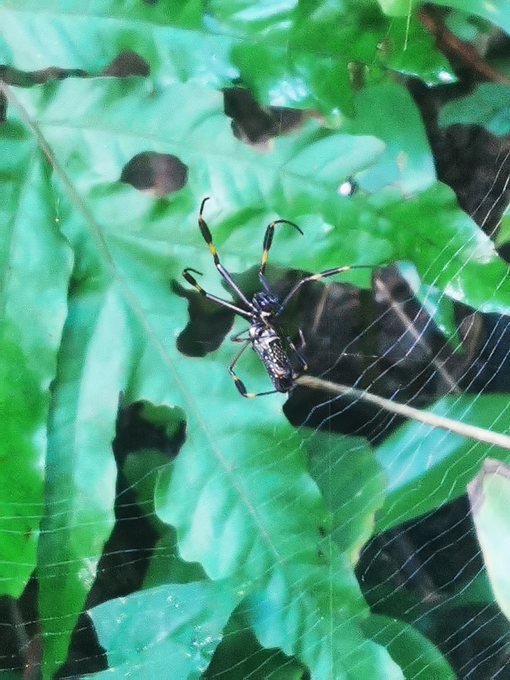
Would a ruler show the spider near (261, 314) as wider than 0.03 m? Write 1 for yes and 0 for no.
1
